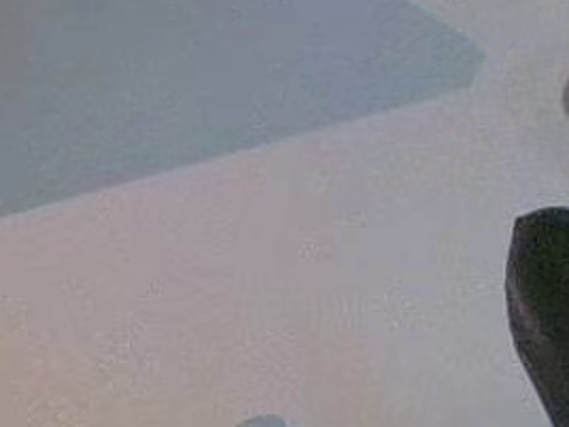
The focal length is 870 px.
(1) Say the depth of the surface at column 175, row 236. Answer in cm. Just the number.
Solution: 29.2
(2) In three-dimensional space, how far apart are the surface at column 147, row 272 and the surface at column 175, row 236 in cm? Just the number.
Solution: 1.9
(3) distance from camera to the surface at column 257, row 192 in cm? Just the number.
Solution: 30.8
